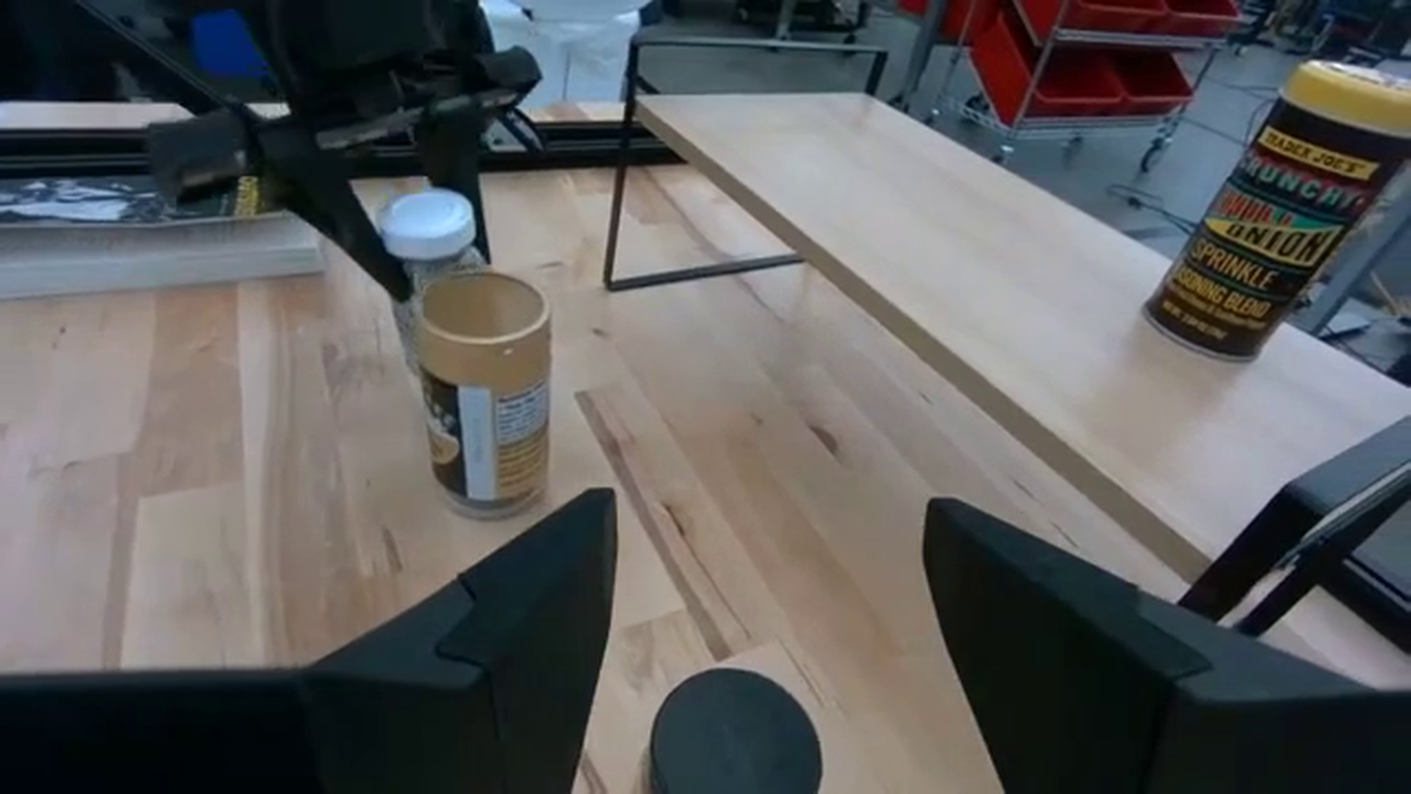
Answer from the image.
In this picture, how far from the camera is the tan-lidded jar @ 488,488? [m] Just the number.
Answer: 0.345
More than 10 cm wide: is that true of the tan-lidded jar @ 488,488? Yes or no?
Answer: no
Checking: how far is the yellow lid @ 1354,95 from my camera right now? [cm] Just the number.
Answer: 24.4
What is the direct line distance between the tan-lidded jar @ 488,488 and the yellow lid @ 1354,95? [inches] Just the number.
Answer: 14.7
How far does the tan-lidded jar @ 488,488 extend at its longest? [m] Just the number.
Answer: 0.120
